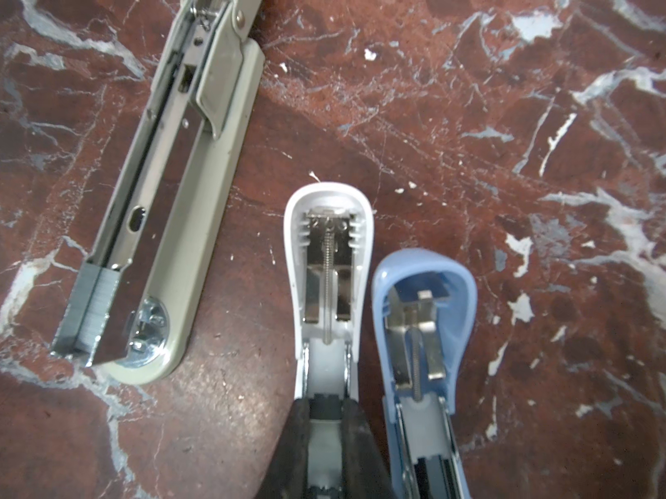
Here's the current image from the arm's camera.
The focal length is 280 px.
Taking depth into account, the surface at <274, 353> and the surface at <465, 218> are 98 millimetres apart.
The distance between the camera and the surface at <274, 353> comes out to 118 millimetres.
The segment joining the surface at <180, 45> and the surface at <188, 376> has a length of 127 millimetres.
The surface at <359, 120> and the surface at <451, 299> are 90 millimetres apart.
